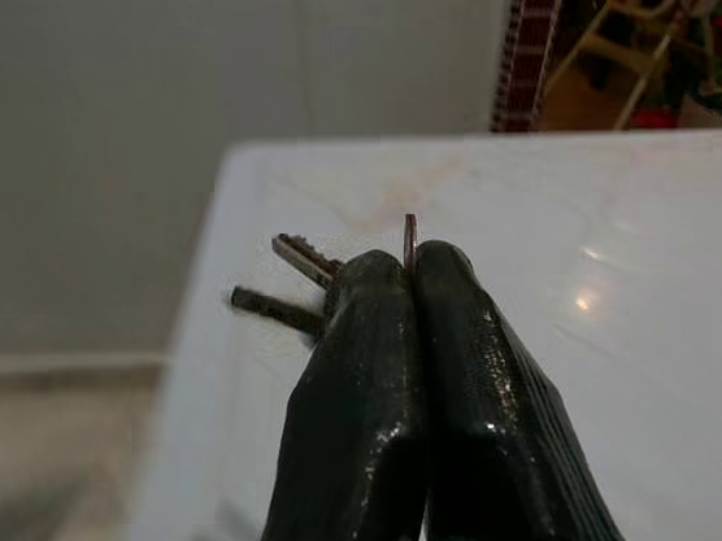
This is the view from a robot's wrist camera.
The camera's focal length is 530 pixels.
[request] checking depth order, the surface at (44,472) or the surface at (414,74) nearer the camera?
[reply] Should be the surface at (414,74).
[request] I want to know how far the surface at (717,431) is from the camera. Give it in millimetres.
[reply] Close to 205 mm.
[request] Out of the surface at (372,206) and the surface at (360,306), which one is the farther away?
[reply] The surface at (372,206), it's more distant.
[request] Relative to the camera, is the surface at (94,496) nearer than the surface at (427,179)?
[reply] no
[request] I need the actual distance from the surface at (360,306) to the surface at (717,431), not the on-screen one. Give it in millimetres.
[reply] About 203 mm, straight-line.
